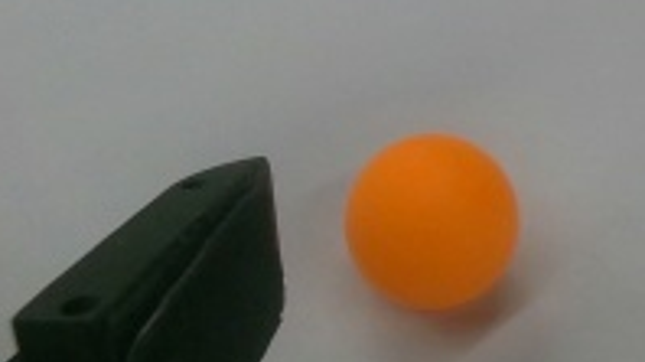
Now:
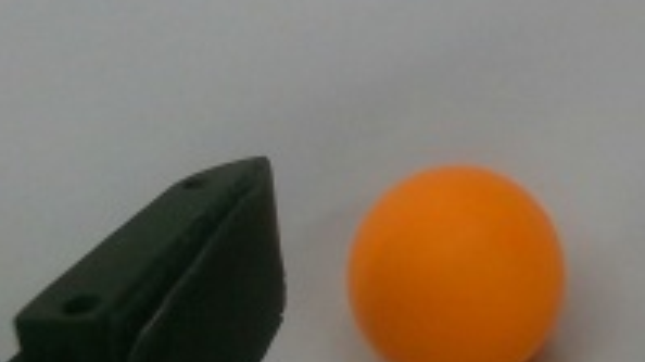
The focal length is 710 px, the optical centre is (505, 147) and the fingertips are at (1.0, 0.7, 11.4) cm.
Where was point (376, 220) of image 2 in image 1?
[365, 180]
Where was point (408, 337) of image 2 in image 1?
[396, 270]
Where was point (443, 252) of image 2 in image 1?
[421, 202]
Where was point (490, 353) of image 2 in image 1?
[461, 281]
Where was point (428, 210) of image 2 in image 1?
[408, 170]
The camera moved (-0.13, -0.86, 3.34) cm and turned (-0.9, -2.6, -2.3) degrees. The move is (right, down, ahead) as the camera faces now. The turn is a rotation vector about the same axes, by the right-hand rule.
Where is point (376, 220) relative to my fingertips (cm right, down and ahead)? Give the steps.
Same point in image 1: (365, 180)
Lens distortion: small
With the camera's turn undone = (365, 180) rotated by (0.9, 2.6, 2.3) degrees = (397, 164)
Shift in y = 164 − 220 = -56 px
Pixels from centre = 164 − 147 = 17 px
Depth = (focal length × move down − pixels from centre × move ahead) / shift = (710 × (-0.86) − 17 × 3.34) / (-56) = (-610.6 − 56.78) / (-56) = -667.38 / (-56) = 11.9 cm
Right of the camera = (x − centre x) × depth / focal length = (376 − 505) × 11.9 / 710 = -2.2 cm
Down from the camera = (y − centre y) × depth / focal length = (220 − 147) × 11.9 / 710 = 1.2 cm
From the fingertips = (right, down, depth) − fingertips = (-2.2, 1.2, 11.9) − (1.0, 0.7, 11.4) = (-3.2, 0.5, 0.5) cm
If I closed now, would that point be between the fingertips? maybe
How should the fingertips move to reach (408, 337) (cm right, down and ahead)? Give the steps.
Same point in image 1: (396, 270)
Lens distortion: small
With the camera's turn undone = (396, 270) rotated by (0.9, 2.6, 2.3) degrees = (424, 254)
Shift in y = 254 − 337 = -83 px
Pixels from centre = 254 − 147 = 107 px
Depth = (focal length × move down − pixels from centre × move ahead) / shift = (710 × (-0.86) − 107 × 3.34) / (-83) = (-610.6 − 357.38) / (-83) = -967.98 / (-83) = 11.7 cm
Right of the camera = (x − centre x) × depth / focal length = (408 − 505) × 11.7 / 710 = -1.6 cm
Down from the camera = (y − centre y) × depth / focal length = (337 − 147) × 11.7 / 710 = 3.1 cm
From the fingertips = (right, down, depth) − fingertips = (-1.6, 3.1, 11.7) − (1.0, 0.7, 11.4) = (-2.6, 2.4, 0.3) cm
If I closed now, would that point be between the fingertips? no
